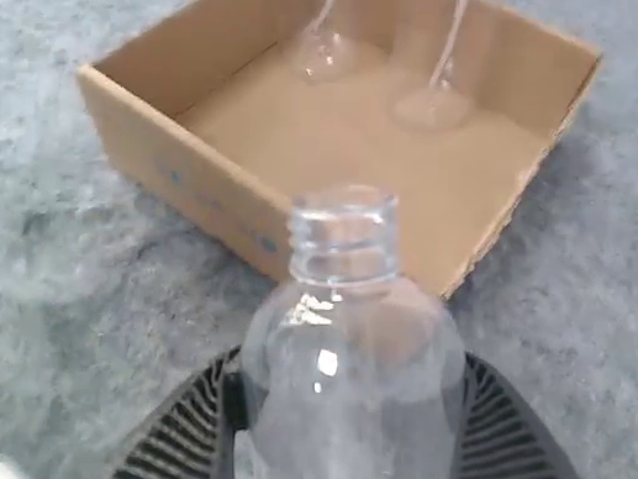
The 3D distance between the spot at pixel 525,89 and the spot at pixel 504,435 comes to 0.214 m.
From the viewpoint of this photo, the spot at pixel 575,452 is 0.194 m away.
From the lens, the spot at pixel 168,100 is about 0.260 m away.
